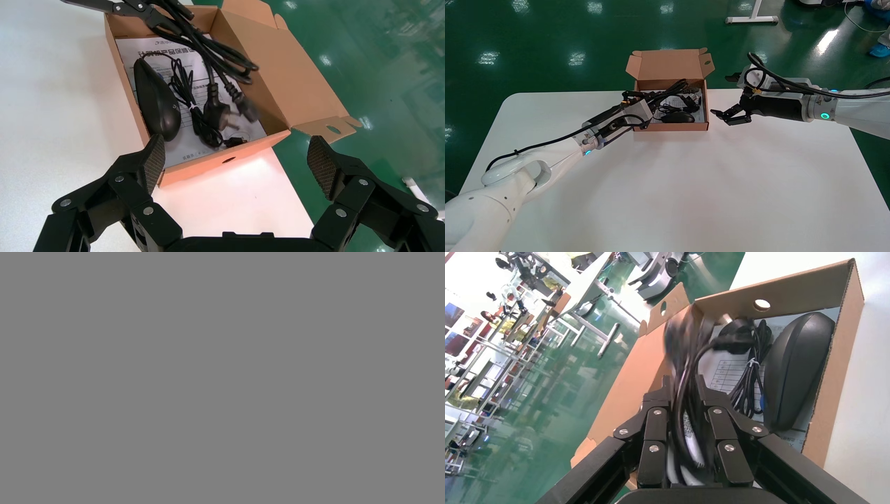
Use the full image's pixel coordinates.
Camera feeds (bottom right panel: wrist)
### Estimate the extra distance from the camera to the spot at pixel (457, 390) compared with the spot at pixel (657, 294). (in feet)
Approx. 8.7 ft

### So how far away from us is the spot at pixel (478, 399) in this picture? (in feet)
Approx. 17.8 ft

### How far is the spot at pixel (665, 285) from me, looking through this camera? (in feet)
Approx. 7.6 ft

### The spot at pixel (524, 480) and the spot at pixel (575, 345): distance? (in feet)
Approx. 7.5 ft

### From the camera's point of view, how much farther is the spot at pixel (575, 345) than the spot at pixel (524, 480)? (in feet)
Approx. 4.3 ft

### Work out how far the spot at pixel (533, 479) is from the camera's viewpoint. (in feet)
Approx. 8.7 ft

